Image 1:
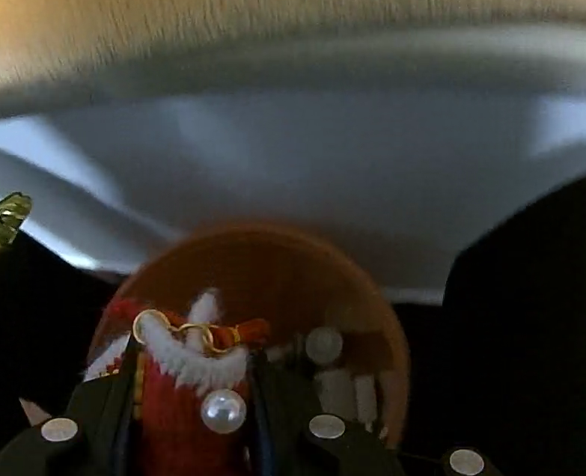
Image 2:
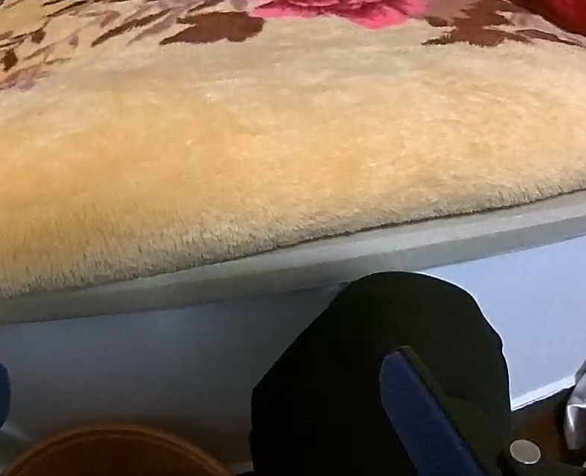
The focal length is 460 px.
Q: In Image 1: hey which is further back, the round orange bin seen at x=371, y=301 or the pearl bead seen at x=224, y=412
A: The round orange bin
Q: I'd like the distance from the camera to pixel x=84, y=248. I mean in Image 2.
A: Approx. 19.4 centimetres
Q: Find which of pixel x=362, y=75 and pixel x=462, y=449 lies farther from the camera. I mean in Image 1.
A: Pixel x=362, y=75
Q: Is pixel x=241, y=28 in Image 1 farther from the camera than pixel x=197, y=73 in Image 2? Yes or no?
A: No
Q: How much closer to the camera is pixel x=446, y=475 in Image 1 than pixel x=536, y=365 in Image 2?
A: 40.0 centimetres
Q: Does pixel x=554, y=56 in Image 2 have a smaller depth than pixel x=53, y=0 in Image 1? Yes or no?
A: No
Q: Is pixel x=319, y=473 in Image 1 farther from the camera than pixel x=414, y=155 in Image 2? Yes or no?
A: No
